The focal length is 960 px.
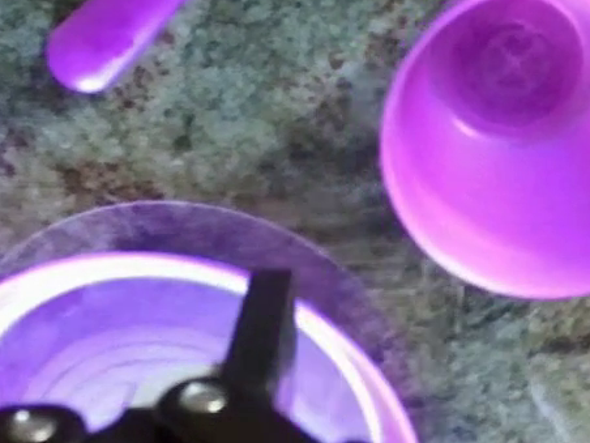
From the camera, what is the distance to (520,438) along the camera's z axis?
33.9cm

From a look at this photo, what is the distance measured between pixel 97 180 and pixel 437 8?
123mm

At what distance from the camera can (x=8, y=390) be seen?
1.149 feet

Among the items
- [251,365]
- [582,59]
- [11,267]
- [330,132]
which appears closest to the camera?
[251,365]

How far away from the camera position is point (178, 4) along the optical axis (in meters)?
0.289

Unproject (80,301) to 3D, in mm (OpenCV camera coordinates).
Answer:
(-72, 27, 333)

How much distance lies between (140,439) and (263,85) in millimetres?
195

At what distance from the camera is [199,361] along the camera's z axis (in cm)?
33.8

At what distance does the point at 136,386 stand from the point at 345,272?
87 mm

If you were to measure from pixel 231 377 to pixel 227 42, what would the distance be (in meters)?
0.187

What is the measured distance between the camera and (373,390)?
1.024ft

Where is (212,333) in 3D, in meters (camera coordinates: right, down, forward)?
(-0.028, 0.038, 0.332)

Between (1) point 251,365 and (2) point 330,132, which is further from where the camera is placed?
(2) point 330,132

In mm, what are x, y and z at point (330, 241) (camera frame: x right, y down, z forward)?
(12, 6, 317)

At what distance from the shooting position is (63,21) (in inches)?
11.60

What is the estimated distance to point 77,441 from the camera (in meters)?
0.109

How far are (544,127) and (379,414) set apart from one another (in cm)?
11.0

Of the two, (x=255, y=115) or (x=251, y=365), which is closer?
(x=251, y=365)

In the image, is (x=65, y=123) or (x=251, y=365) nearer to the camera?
(x=251, y=365)

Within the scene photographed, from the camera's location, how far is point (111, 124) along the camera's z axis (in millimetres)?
310

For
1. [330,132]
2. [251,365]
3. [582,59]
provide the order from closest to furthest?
[251,365], [582,59], [330,132]

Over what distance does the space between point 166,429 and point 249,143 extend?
0.201 m

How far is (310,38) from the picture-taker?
292 mm
